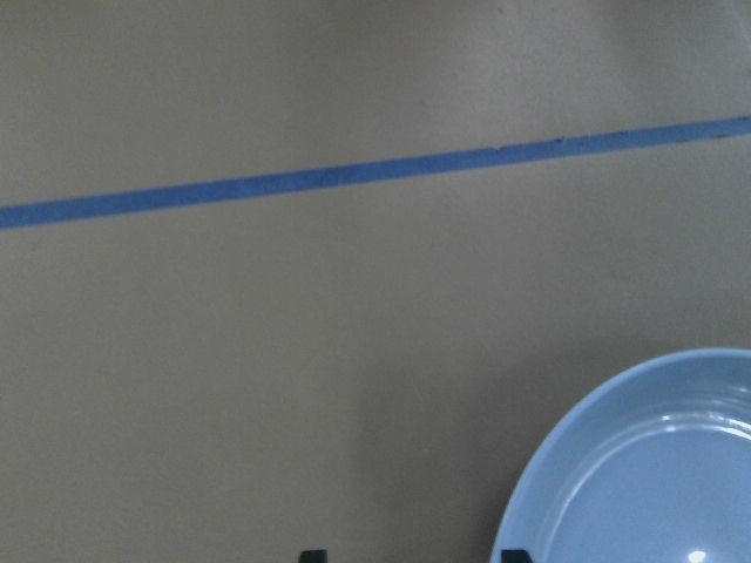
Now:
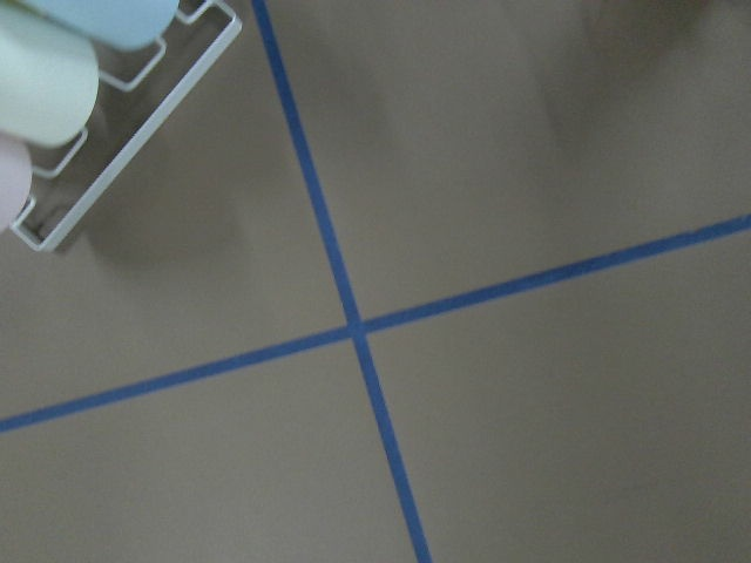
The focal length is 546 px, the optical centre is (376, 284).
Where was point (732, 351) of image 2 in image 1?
[555, 321]
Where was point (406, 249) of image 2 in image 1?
[59, 112]
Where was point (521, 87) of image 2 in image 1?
out of view
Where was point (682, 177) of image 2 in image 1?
[484, 81]
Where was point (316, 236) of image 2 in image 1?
out of view
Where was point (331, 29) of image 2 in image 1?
out of view
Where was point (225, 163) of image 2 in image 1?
out of view
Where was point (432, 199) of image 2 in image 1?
[120, 50]
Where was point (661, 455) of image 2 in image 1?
[446, 490]
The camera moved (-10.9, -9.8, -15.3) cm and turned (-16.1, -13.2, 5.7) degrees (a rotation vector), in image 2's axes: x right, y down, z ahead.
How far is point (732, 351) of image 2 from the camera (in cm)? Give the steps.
In image 1: (555, 321)
Lens distortion: small
Without the rotation = (555, 321) rotated by (16.1, 13.2, -5.7) degrees = (712, 133)
Parallax in y = 133 − 351 = -218 px
Pixels from centre = 133 − 284 = -151 px
Depth = (focal length × move down − pixels from centre × move ahead) ÷ parallax = (546 × (-9.8) − (-151) × (-15.3)) ÷ (-218) = (-5350.8 − 2310.3) ÷ (-218) = -7661.1 ÷ (-218) = 35.1 cm
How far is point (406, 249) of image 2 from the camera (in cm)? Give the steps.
In image 1: (59, 112)
Lens distortion: small
Without the rotation = (59, 112) rotated by (16.1, 13.2, -5.7) degrees = (160, -19)
Parallax in y = -19 − 249 = -268 px
Pixels from centre = -19 − 284 = -303 px
Depth = (focal length × move down − pixels from centre × move ahead) ÷ parallax = (546 × (-9.8) − (-303) × (-15.3)) ÷ (-268) = (-5350.8 − 4635.9) ÷ (-268) = -9986.7 ÷ (-268) = 37.3 cm
